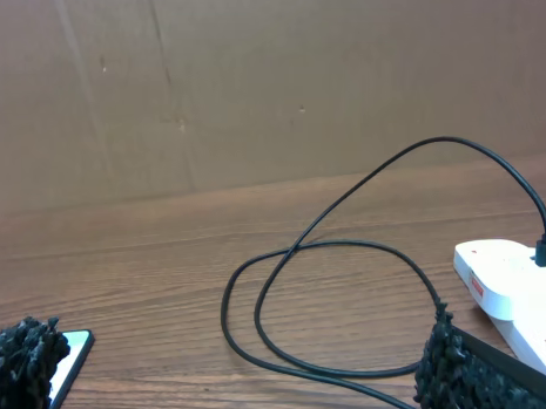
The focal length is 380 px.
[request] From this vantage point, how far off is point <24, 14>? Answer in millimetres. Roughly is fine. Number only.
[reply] 533
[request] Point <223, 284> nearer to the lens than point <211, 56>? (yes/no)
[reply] yes
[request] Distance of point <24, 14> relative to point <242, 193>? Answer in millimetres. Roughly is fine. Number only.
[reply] 425
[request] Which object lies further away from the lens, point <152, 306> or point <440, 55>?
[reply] point <440, 55>
